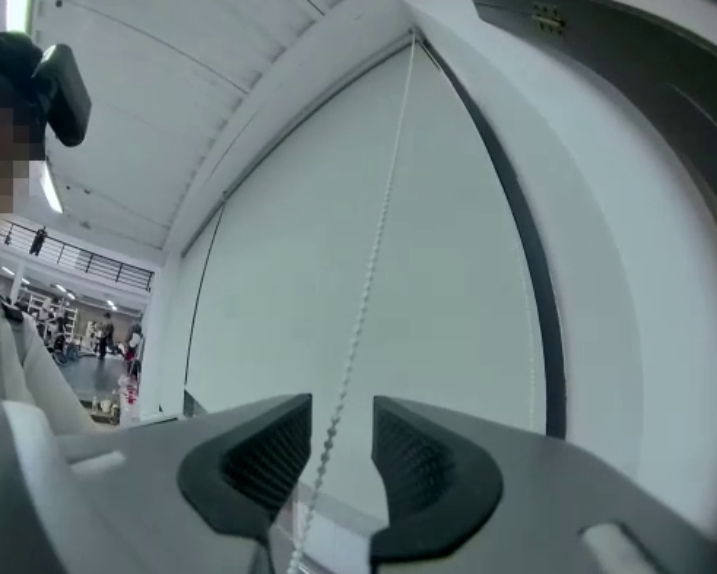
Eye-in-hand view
- In this image, is the point at (278,162) over 40 cm away from the camera?
[A] Yes
[B] No
- A
- Estimate the camera's range to the point at (243,189).
[A] 196.4 cm
[B] 132.7 cm
[C] 290.7 cm
- B
- Does the point at (211,111) sit beyond the 70 cm mark from the camera?
[A] Yes
[B] No
- A
- How far does the camera sit from the point at (441,289)?
[A] 21.8 cm
[B] 8.3 cm
[C] 35.4 cm
[D] 13.4 cm
- C
- which one closer to camera, the point at (266,449) or the point at (186,218)?
[A] the point at (186,218)
[B] the point at (266,449)
- B
- Kindly provide the distance between the point at (266,449) and the point at (237,175).
[A] 1635.7 cm
[B] 181.8 cm
[C] 378.1 cm
[D] 786.5 cm
- B
- Find the depth of the point at (237,175).
[A] 140.1 cm
[B] 71.6 cm
- A
- Distance between the point at (211,111) and the point at (243,189) please
[A] 133.2 cm
[B] 271.7 cm
[C] 65.3 cm
- C
